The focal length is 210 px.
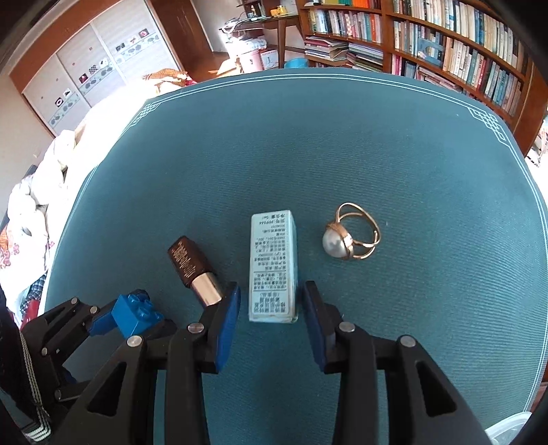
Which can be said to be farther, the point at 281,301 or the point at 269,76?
the point at 269,76

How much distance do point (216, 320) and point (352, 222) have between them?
4.08 inches

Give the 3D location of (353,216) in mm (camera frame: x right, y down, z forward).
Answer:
(57, -12, 136)

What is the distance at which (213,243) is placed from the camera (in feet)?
0.51

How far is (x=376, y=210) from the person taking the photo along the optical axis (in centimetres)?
13.4

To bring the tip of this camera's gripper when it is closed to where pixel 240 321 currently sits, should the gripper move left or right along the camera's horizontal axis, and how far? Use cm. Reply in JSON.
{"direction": "left", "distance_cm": 2.0}

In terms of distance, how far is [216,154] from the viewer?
7.96 inches

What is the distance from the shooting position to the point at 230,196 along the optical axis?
17.1 centimetres

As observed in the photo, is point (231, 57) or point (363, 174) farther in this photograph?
point (231, 57)

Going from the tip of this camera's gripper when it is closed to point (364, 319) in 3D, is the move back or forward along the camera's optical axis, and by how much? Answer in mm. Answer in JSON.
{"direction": "back", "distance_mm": 23}

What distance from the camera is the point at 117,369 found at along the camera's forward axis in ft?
0.16

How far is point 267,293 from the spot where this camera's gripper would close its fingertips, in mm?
22

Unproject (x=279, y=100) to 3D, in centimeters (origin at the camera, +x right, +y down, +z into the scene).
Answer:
(1.2, -16.8, 22.5)

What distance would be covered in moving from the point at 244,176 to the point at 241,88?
0.20 m

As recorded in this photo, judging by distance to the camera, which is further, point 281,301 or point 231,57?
point 231,57

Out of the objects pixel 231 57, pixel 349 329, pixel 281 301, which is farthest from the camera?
pixel 231 57

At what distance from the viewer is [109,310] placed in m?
0.12

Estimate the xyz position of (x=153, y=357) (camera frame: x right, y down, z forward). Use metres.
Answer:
(-0.044, 0.047, 0.061)

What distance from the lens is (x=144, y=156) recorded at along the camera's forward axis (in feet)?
0.82

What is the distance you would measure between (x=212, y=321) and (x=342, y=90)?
0.28 m

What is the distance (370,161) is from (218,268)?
147mm

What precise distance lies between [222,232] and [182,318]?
0.234ft

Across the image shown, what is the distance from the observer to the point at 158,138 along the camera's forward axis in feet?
0.86

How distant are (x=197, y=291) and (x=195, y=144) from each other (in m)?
0.18

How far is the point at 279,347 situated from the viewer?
11.2 centimetres

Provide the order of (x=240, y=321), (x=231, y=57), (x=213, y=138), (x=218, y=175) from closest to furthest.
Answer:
(x=240, y=321)
(x=218, y=175)
(x=213, y=138)
(x=231, y=57)

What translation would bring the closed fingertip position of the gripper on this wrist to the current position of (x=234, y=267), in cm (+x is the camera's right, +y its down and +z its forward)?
(-2.6, -1.4, 1.3)
